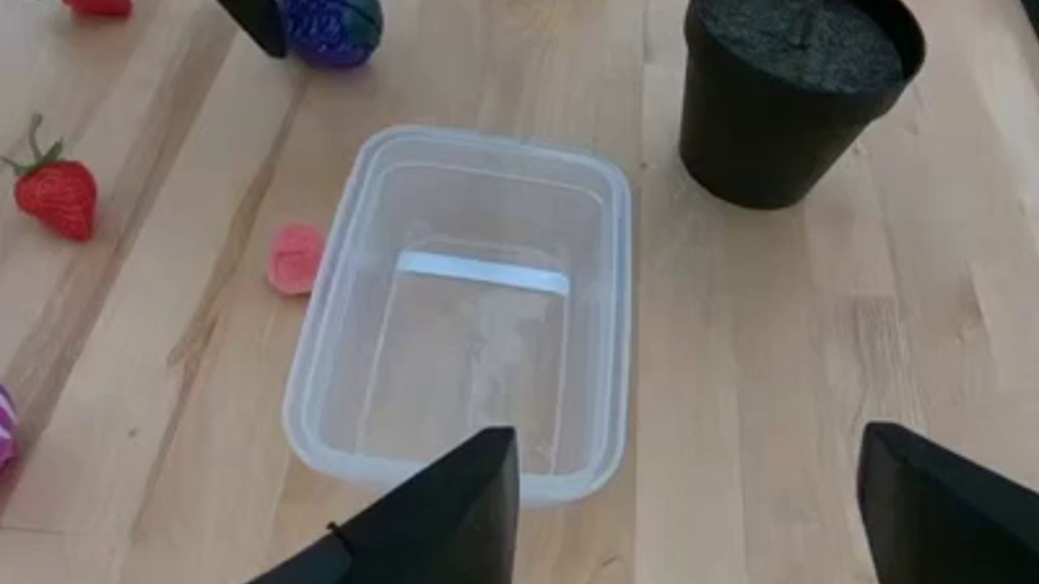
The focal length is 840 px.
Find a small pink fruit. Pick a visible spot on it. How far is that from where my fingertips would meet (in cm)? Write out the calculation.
Where the fingertips would meet: pixel (686, 457), depth ≈ 10.9 cm
Small pink fruit: pixel (300, 242), depth ≈ 37.6 cm
Ahead = object depth - fingertip depth = 37.6 - 10.9 = 26.7 cm
Right of the fingertips ≈ -14.7 cm
Down from the fingertips ≈ -5.1 cm
Straight-line distance = √(ahead² + right² + down²) = √(26.7² + (-14.7)² + (-5.1)²) = 30.9 cm
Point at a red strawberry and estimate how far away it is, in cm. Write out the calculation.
Pixel: (58, 182)
Opposite edges: (24, 209), (77, 163)
Apparent span = √((77 - 24)² + (209 - 163)²) = 70 px
True span ≈ 2.9 cm
Depth = focal length × true span / apparent span = 840 × 2.9 / 70 = 34.8 cm
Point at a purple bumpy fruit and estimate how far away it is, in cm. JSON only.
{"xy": [333, 11], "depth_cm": 43.9}
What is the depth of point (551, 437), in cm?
36.2
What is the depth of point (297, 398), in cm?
29.1
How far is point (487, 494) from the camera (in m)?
0.085
